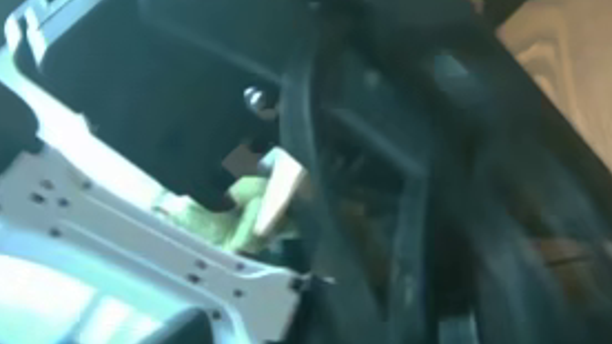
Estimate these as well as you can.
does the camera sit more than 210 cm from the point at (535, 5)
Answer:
No
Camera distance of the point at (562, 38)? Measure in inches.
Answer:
28.5
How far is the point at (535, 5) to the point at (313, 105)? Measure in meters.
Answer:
0.821
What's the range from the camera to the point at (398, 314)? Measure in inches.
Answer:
4.3
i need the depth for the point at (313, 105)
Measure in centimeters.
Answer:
10.3
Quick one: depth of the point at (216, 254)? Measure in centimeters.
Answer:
48.9
